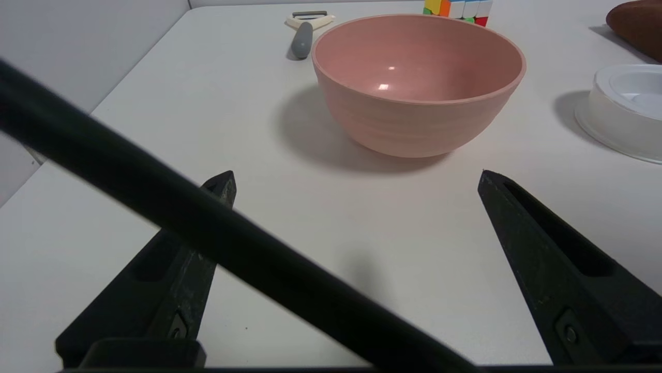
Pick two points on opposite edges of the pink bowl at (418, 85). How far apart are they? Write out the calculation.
Actual span ≈ 12.5 cm
Opposite edges: (319, 86), (517, 86)
Span in pixels = 517 − 319 = 198 px
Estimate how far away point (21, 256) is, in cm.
21.3
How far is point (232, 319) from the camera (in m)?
0.180
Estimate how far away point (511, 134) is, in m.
0.286
